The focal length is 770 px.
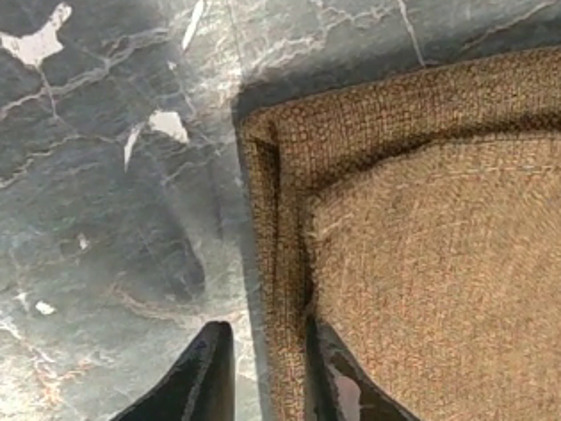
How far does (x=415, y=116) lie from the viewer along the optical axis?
0.440ft

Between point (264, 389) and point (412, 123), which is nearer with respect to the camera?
point (412, 123)

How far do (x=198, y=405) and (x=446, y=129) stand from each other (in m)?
0.068

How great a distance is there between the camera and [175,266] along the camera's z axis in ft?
0.473

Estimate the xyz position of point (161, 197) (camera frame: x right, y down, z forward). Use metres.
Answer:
(-0.021, -0.002, 0.134)

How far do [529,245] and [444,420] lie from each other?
0.060 m

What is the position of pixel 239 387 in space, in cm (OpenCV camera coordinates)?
(-0.9, 4.0, 17.3)

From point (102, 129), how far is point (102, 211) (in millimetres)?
16

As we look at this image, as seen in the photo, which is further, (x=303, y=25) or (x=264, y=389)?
(x=264, y=389)

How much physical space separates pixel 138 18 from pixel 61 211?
0.036 meters

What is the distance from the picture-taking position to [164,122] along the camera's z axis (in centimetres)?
12.5

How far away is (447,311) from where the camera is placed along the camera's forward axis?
0.171m

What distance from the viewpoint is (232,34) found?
0.120 m

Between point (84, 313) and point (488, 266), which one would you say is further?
point (488, 266)

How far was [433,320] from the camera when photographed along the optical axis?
0.563 feet

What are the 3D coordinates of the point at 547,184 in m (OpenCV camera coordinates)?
(0.052, -0.005, 0.151)

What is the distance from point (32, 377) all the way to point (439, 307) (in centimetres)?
8.6

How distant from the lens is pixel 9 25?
0.107 metres

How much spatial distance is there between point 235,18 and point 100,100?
24mm

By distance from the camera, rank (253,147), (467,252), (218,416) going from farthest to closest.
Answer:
(467,252), (253,147), (218,416)

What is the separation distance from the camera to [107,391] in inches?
6.25

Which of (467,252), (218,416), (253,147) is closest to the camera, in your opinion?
(218,416)

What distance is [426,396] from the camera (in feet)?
0.620
